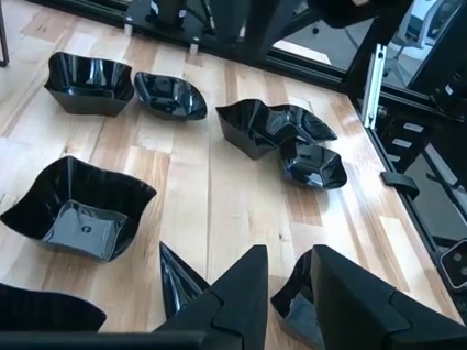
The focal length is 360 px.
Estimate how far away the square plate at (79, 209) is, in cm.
30.1
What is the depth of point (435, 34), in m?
2.828
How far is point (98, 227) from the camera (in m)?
0.306
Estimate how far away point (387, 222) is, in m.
0.452
